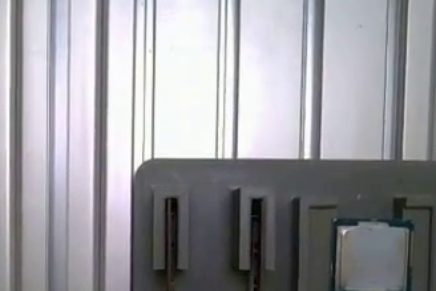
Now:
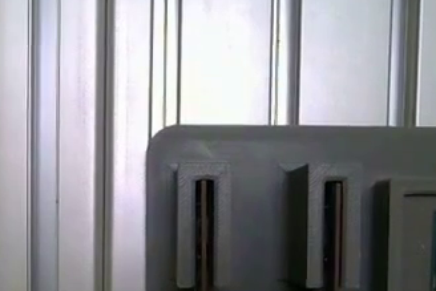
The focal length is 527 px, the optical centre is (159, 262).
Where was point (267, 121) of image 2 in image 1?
[215, 156]
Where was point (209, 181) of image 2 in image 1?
[173, 199]
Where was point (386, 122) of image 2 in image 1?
[300, 156]
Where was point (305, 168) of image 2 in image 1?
[238, 189]
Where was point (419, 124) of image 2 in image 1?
[322, 157]
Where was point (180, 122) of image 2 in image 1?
[154, 157]
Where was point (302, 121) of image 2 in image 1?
[239, 156]
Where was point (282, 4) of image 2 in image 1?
[226, 73]
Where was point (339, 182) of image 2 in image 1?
[262, 199]
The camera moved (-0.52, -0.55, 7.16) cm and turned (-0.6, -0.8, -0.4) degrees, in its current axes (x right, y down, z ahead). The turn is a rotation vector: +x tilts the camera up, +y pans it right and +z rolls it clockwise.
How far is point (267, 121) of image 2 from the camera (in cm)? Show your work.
Match in image 1: (215, 156)
Lens distortion: small
Without the rotation = (215, 156) rotated by (0.6, 0.8, 0.4) degrees = (223, 150)
Disparity in x = 223 − 267 = -44 px
Pixels from centre = 223 − 159 = 64 px
Depth = (focal length × move right − pixels from centre × move ahead) ÷ disparity = (527 × (-0.52) − 64 × 7.16) ÷ (-44) = (-274.04 − 458.24) ÷ (-44) = -732.28 ÷ (-44) = 16.6 cm
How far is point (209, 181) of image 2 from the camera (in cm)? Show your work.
Match in image 1: (173, 199)
Lens distortion: small
Without the rotation = (173, 199) rotated by (0.6, 0.8, 0.4) degrees = (181, 193)
Disparity in x = 181 − 209 = -28 px
Pixels from centre = 181 − 159 = 22 px
Depth = (focal length × move right − pixels from centre × move ahead) ÷ disparity = (527 × (-0.52) − 22 × 7.16) ÷ (-28) = (-274.04 − 157.52) ÷ (-28) = -431.56 ÷ (-28) = 15.4 cm
